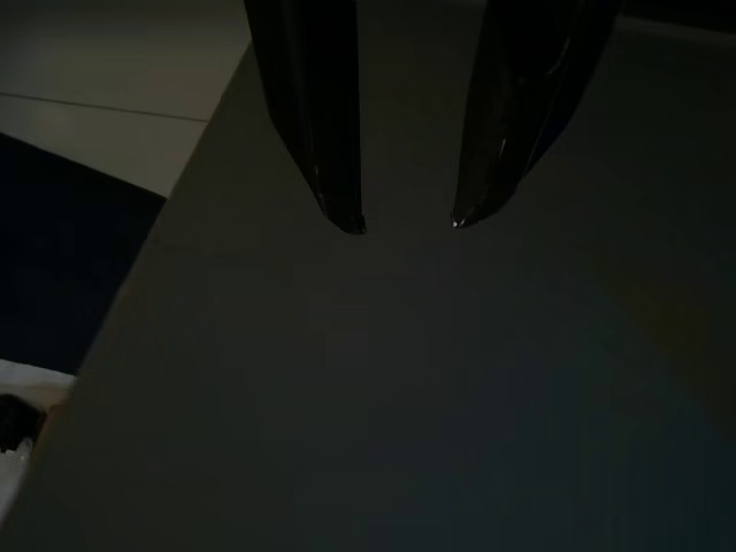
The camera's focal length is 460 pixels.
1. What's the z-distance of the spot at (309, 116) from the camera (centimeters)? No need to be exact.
7 cm
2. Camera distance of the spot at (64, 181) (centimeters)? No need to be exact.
94 cm
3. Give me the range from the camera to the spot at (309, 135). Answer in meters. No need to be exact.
0.07 m
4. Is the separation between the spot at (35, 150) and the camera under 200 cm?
yes
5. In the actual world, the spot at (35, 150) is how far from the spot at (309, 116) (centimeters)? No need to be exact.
107 cm
